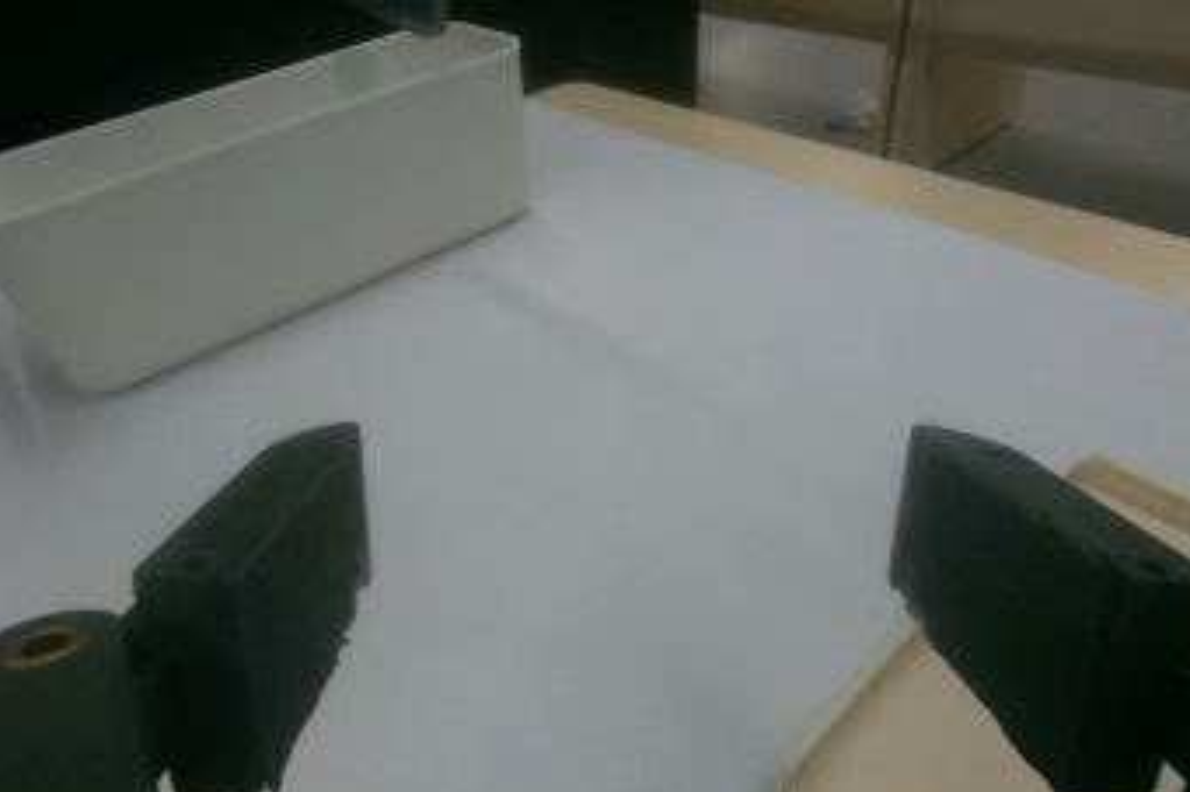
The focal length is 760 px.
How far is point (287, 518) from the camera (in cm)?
7.3
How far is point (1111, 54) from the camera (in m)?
1.372
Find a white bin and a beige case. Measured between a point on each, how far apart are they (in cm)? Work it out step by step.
White bin: pixel (172, 225), depth ~ 33.6 cm
Beige case: pixel (902, 769), depth ~ 19.2 cm
Difference in the image plane ~ 31.4 cm
Depth difference = 33.6 - 19.2 = 14.4 cm
Straight-line distance = sqrt(difference in the image plane**2 + depth difference**2) = sqrt(31.4**2 + 14.4**2) = 34.5 cm
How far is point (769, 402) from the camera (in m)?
0.305
